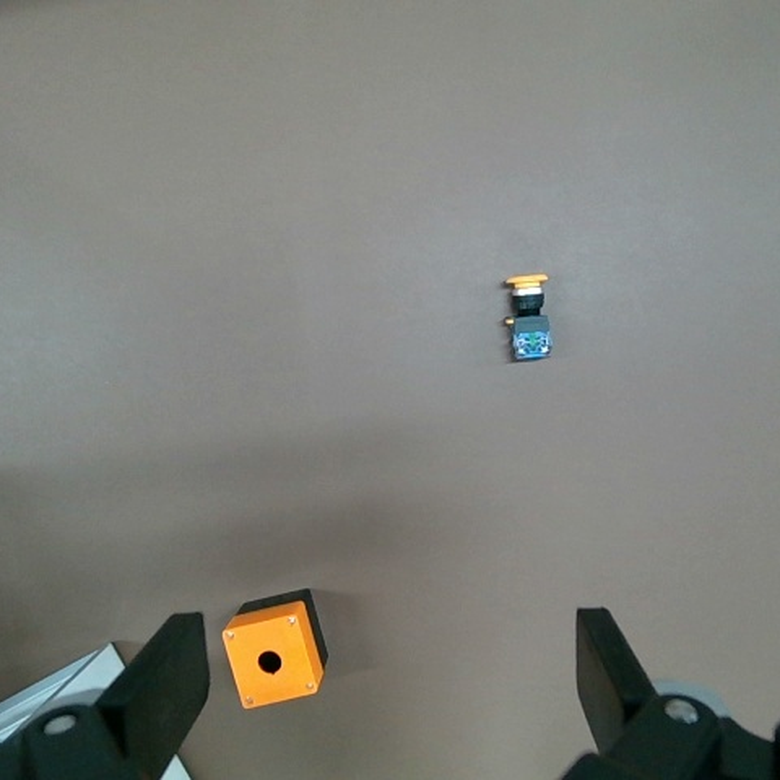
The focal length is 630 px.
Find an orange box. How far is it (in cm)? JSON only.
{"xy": [272, 641], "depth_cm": 57.2}
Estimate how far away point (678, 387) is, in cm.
60.9
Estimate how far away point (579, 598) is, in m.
0.630
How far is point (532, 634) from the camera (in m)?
0.634
